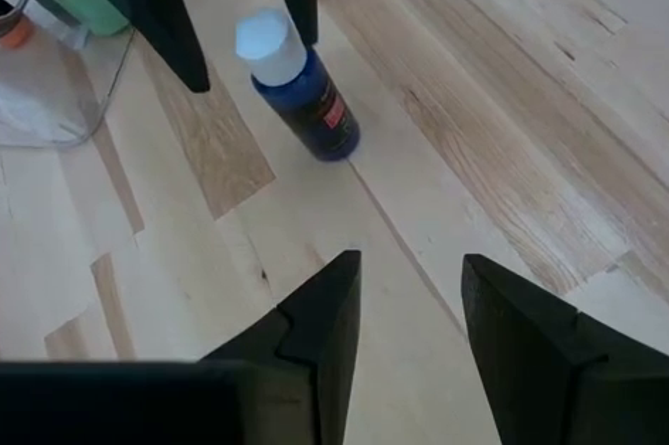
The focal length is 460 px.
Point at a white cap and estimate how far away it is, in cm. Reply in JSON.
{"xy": [271, 48], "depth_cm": 19.8}
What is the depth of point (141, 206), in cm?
30.2
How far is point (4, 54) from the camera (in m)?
0.396
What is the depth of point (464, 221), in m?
0.245
